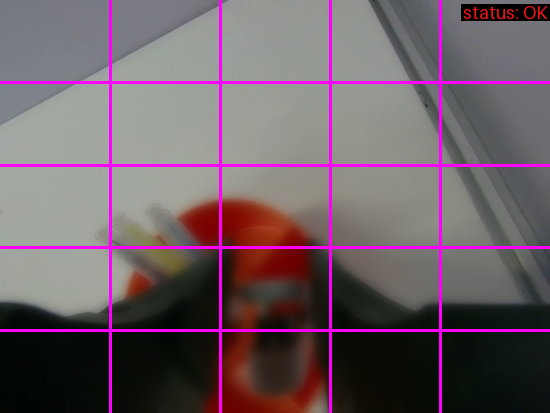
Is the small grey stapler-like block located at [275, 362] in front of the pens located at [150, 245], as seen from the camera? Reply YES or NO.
YES
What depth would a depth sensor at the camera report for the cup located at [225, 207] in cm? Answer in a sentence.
The distance from the camera to the cup located at [225, 207] is 23.7 cm.
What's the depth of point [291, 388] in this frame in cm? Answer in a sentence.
In camera coordinates, point [291, 388] has a depth of 13.1 cm.
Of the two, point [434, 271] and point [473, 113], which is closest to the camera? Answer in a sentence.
Of point [434, 271] and point [473, 113], the lower depth value goes to point [434, 271].
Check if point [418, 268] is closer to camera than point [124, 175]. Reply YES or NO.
YES
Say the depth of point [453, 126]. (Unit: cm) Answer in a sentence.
Along the camera's viewing axis, point [453, 126] is 29.5 cm out.
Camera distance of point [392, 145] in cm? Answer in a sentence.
The distance from the camera to point [392, 145] is 29.9 cm.
